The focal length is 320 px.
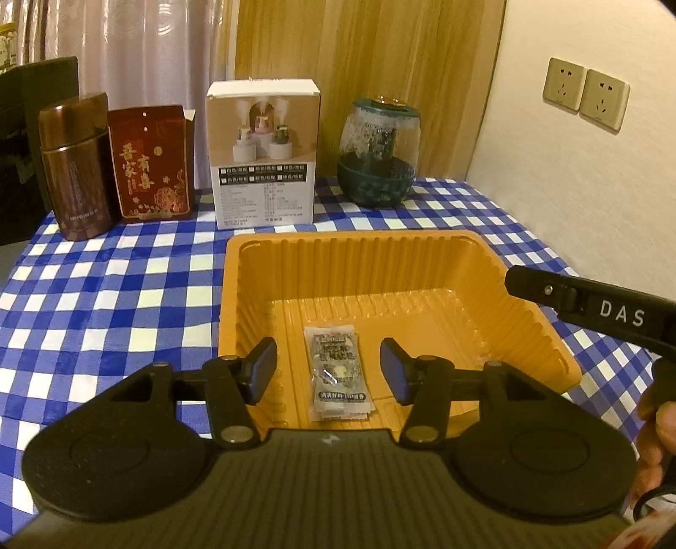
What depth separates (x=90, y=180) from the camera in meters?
0.311

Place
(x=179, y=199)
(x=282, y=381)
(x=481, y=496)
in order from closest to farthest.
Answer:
(x=481, y=496), (x=282, y=381), (x=179, y=199)

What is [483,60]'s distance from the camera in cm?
48.1

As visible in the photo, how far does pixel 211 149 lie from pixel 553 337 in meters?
0.402

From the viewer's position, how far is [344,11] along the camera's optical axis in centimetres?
39.1

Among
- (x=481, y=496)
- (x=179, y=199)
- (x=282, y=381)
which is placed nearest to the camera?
(x=481, y=496)

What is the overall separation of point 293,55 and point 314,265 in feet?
1.128

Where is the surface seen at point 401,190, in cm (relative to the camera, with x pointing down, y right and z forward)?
(-11.9, 10.9, 46.8)

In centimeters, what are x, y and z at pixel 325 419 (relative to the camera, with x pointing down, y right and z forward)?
(11.2, -0.4, 21.2)

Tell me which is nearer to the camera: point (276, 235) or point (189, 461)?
point (189, 461)

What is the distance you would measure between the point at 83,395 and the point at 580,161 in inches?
27.85

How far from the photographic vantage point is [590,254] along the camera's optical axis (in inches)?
15.24

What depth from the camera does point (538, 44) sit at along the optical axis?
37.5 cm

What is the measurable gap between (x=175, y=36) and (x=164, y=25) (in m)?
0.078

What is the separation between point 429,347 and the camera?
0.284 m

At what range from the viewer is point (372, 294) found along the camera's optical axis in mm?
333

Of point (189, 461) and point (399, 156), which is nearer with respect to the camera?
point (189, 461)

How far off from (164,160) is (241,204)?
119 mm

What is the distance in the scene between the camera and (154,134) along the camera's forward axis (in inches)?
12.65

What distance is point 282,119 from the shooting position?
1.089 ft

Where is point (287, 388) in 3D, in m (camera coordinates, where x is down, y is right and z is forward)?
(0.097, -0.035, 0.238)

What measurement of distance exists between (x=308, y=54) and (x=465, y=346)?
46.7 centimetres

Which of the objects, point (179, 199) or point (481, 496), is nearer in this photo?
point (481, 496)
